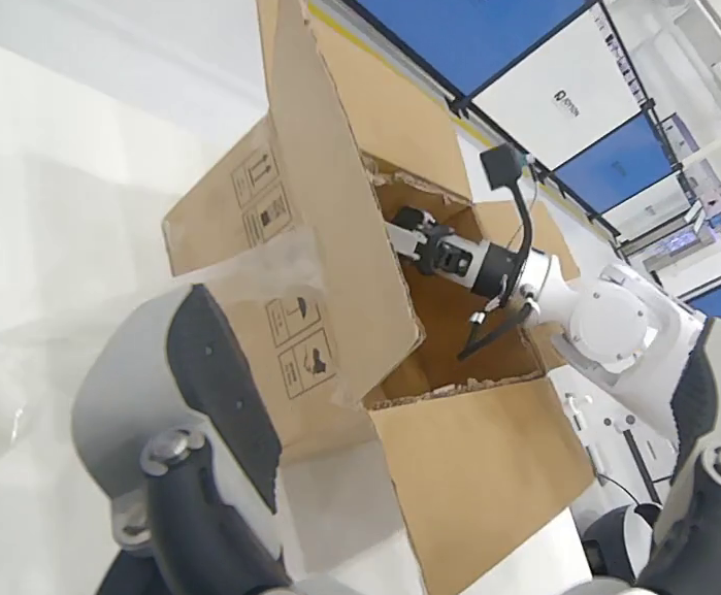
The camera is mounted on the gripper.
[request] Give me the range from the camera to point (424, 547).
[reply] I'd estimate 0.28 m.
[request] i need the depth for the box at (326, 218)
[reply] About 0.31 m from the camera.
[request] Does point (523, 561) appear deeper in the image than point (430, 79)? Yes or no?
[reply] No.
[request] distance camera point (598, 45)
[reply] I'd say 2.98 m.
